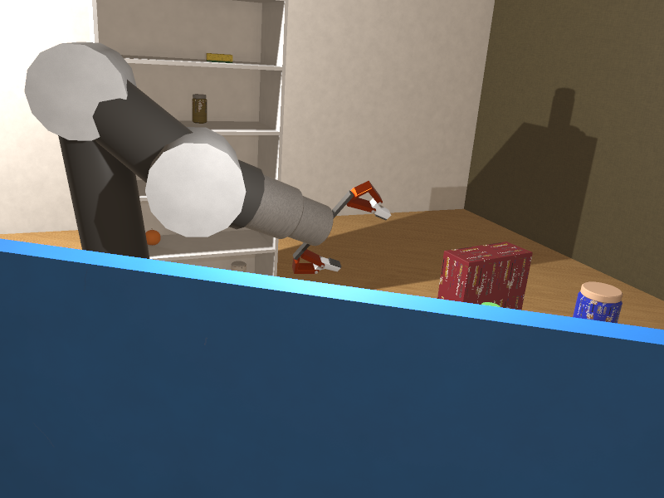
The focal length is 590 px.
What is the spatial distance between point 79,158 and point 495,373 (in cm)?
58.0

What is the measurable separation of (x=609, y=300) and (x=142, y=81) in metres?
2.100

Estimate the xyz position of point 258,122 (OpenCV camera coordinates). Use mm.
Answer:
(-342, -590, 2753)

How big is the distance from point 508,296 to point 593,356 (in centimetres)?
75.7

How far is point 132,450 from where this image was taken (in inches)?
15.67

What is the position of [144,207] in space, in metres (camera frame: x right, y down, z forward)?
(-0.854, -0.187, 2.696)

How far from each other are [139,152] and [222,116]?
2.102 m

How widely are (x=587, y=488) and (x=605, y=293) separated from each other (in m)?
0.851

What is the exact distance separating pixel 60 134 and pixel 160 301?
0.420 meters

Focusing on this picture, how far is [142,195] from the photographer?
7.899 ft

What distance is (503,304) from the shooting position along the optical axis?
3.457 ft

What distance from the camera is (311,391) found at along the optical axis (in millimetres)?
357

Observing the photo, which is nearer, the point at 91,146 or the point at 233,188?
the point at 233,188

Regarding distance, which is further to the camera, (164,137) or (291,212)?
(291,212)

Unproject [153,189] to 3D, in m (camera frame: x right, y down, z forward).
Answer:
(-0.194, -0.065, 0.645)

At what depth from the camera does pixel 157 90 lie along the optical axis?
8.368ft

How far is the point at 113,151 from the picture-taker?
69.7 cm

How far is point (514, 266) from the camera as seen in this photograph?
103.5 cm

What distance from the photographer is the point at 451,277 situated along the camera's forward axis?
1.016 m

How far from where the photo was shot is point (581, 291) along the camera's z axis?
1.139m

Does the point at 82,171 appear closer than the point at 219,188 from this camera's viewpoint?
No
